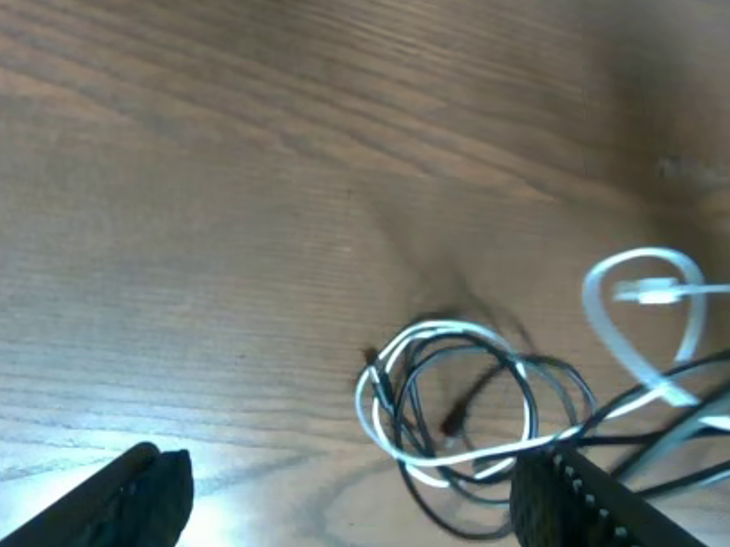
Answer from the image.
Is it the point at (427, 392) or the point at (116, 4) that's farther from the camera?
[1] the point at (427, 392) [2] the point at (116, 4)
1
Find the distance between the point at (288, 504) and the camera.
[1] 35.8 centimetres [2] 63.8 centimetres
1
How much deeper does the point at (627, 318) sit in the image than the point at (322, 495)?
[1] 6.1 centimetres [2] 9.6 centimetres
2
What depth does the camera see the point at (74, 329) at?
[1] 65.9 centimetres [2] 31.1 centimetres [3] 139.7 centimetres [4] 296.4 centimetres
2
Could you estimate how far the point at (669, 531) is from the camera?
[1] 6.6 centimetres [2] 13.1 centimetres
1
